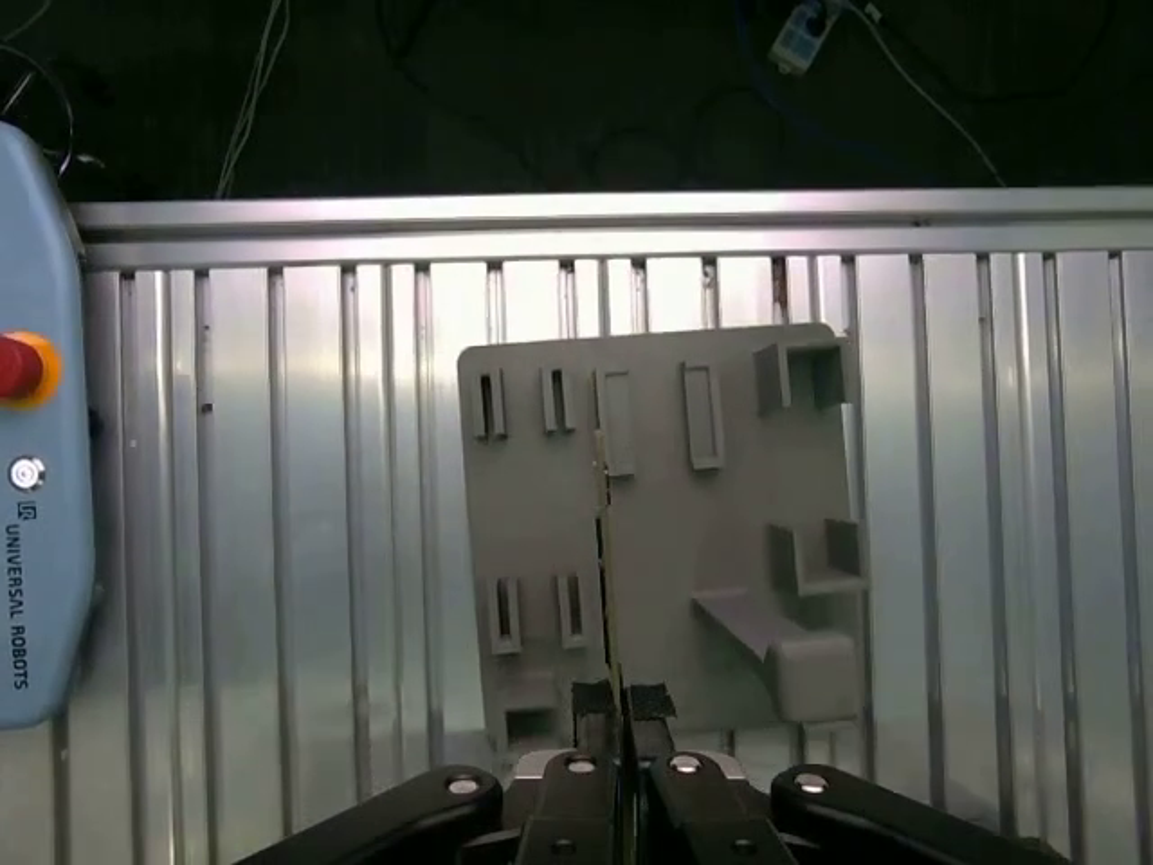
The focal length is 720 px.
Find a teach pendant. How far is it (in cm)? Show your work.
Pixel: (36, 543)
Endpoints: (47, 168), (47, 718)
Size in pixels = 718 - 168 = 550 px
Actual size ≈ 26.7 cm
Depth = focal length × actual size / size in pixels = 720 × 26.7 / 550 = 35.0 cm
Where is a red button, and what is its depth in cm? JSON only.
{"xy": [15, 366], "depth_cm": 31.9}
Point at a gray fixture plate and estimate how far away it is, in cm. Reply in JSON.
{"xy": [721, 523], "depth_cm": 38.2}
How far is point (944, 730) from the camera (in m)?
0.391
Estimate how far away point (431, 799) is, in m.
0.102
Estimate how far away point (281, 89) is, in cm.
119.8
